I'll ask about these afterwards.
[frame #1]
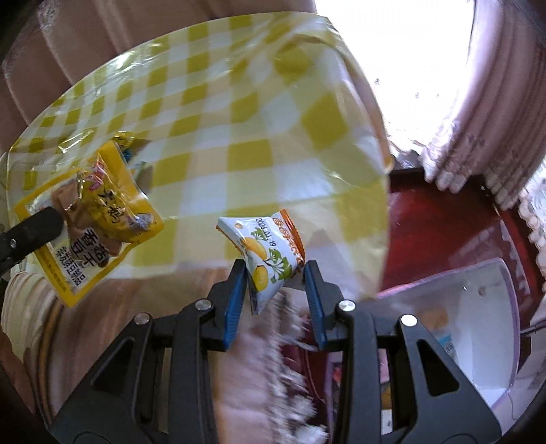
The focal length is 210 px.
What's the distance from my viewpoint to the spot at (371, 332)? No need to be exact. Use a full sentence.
The estimated depth of the spot at (371, 332) from the camera is 6 cm.

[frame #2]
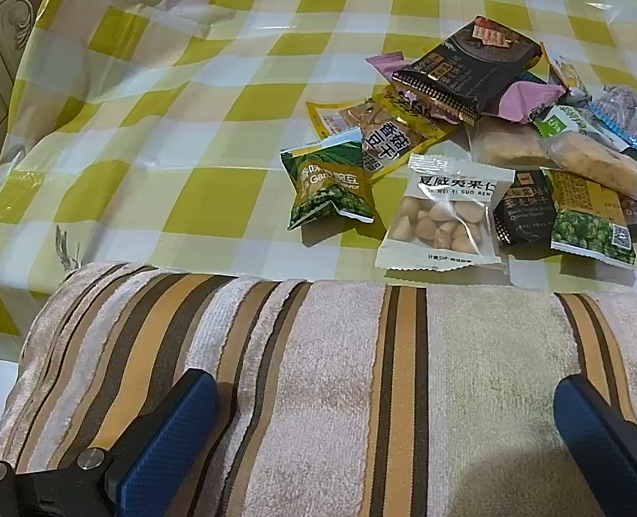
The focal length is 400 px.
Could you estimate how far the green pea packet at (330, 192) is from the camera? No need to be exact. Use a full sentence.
The green pea packet at (330, 192) sits 21 cm from the camera.

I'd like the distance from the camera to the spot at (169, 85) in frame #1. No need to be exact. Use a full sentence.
The distance from the camera to the spot at (169, 85) in frame #1 comes out to 38 cm.

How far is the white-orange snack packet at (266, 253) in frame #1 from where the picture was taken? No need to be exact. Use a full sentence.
The white-orange snack packet at (266, 253) in frame #1 has a depth from the camera of 12 cm.

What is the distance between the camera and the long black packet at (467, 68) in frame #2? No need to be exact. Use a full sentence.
The long black packet at (467, 68) in frame #2 is at a depth of 23 cm.

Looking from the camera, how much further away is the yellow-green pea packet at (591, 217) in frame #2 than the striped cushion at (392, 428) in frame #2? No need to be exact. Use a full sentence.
Behind the striped cushion at (392, 428) in frame #2, at a greater camera distance, sits the yellow-green pea packet at (591, 217) in frame #2, by 7 cm.

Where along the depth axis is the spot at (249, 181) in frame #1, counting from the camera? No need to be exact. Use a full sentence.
The spot at (249, 181) in frame #1 has a depth from the camera of 24 cm.

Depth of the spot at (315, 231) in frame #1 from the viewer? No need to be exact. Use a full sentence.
The spot at (315, 231) in frame #1 appears at a camera distance of 20 cm.

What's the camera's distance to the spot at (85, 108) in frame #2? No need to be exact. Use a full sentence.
The z-distance from the camera to the spot at (85, 108) in frame #2 is 35 cm.

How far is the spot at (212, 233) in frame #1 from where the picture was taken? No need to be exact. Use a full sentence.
The spot at (212, 233) in frame #1 lies at roughly 21 cm from the camera.

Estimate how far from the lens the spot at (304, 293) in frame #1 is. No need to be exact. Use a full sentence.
The distance from the camera to the spot at (304, 293) in frame #1 comes out to 17 cm.

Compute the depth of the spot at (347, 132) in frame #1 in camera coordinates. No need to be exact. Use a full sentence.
The range from the camera to the spot at (347, 132) in frame #1 is 20 cm.

